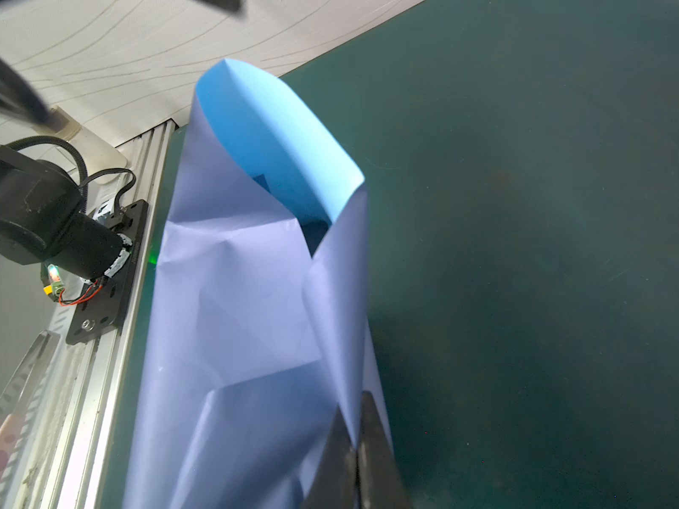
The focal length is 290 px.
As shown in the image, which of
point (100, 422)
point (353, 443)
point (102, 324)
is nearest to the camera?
point (353, 443)

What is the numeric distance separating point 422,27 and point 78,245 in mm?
559

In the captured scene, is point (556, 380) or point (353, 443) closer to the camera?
point (353, 443)

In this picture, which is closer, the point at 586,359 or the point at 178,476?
the point at 178,476

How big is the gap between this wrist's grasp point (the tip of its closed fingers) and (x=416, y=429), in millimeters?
129

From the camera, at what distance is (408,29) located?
0.463 meters

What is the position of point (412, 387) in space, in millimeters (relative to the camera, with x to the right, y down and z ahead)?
(54, 90, 209)

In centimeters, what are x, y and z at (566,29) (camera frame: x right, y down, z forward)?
(28.8, -26.8, 33.8)

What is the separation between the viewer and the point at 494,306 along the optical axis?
215 mm

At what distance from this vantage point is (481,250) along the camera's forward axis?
24.0cm

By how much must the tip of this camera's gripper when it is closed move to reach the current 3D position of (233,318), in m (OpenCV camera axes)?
(-0.044, -0.025, 0.017)

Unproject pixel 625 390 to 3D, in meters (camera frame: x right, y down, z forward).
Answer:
(0.175, 0.078, 0.167)

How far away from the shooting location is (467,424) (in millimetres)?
187

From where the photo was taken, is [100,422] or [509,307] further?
[100,422]

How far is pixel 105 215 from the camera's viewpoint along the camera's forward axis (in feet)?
1.555

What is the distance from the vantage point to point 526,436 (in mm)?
174

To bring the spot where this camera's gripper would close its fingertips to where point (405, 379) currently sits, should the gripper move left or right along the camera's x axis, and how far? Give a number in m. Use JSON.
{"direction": "right", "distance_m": 0.046}

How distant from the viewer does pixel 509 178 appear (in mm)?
264

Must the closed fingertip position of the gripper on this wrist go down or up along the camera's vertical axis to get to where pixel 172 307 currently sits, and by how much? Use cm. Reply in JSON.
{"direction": "up", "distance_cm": 2.8}

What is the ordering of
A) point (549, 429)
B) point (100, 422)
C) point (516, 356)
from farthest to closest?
point (100, 422), point (516, 356), point (549, 429)

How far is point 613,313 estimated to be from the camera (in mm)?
187

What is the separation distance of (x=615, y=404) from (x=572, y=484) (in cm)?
5.2

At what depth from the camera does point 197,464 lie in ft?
0.288

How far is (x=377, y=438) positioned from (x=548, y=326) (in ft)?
0.597

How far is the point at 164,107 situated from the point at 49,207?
347mm

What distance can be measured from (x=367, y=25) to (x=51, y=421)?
69.3cm

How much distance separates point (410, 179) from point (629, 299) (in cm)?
19.9
